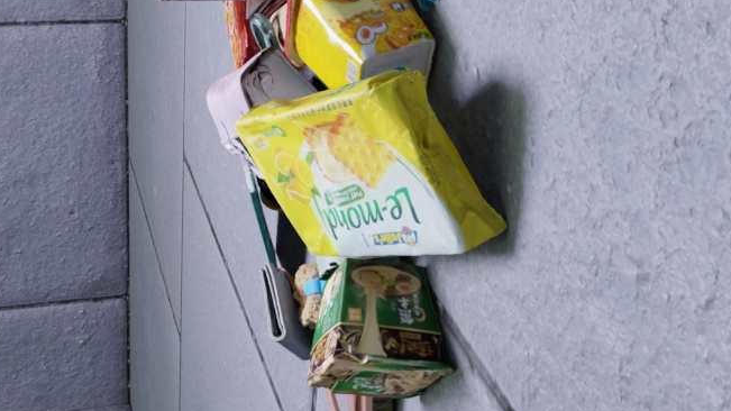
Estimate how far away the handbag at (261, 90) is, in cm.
122.1
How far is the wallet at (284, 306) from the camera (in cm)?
131.5
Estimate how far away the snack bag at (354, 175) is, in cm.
88.4
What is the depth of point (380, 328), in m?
0.91
